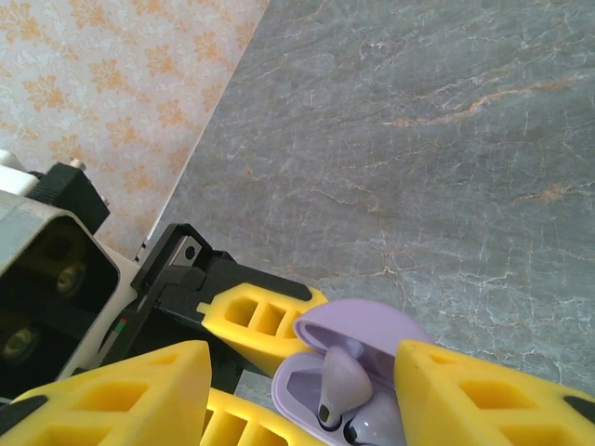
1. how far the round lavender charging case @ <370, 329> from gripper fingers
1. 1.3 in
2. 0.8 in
2.
